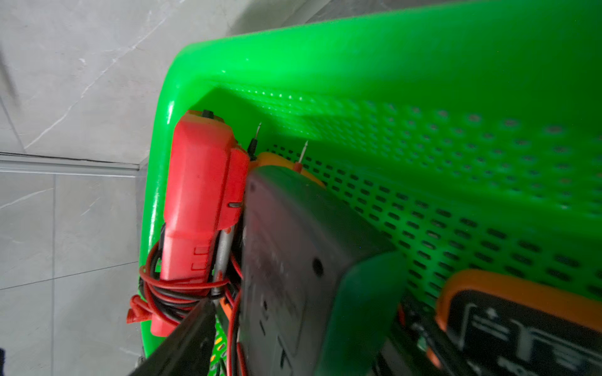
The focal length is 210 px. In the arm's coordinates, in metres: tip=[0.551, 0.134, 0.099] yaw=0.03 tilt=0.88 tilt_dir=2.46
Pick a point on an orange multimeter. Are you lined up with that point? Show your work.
Orange multimeter: pixel (521, 328)
Spot straight below the gripper: (291, 308)
Error right in the picture ≈ 0.074 m
Error up in the picture ≈ 0.001 m
Picture right, in the arm's axes = (cos(yaw), sin(yaw)) = (cos(0.03), sin(0.03)) = (1.000, 0.030)
Picture up, in the arm's axes = (-sin(yaw), cos(yaw)) = (-0.030, 1.000)
Move = error right · picture right + error up · picture up = 0.074 · (1.000, 0.030) + 0.001 · (-0.030, 1.000) = (0.074, 0.003) m
Goal = tip + move = (0.551, 0.134) + (0.074, 0.003) = (0.625, 0.137) m
Length of the move = √(0.074² + 0.003²) = 0.074 m
Lined up (within 0.02 m)? 0.074 ≥ 0.02, so no
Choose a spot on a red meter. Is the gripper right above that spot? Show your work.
Red meter: pixel (210, 161)
Spot straight below the gripper: (291, 308)
Error right in the picture ≈ -0.064 m
Error up in the picture ≈ 0.069 m
Picture right, in the arm's axes = (cos(yaw), sin(yaw)) = (cos(0.03), sin(0.03)) = (1.000, 0.030)
Picture up, in the arm's axes = (-sin(yaw), cos(yaw)) = (-0.030, 1.000)
Move = error right · picture right + error up · picture up = -0.064 · (1.000, 0.030) + 0.069 · (-0.030, 1.000) = (-0.066, 0.067) m
Goal = tip + move = (0.551, 0.134) + (-0.066, 0.067) = (0.485, 0.201) m
Length of the move = √((-0.066)² + 0.067²) = 0.094 m
Lined up (within 0.02 m)? 0.094 ≥ 0.02, so no
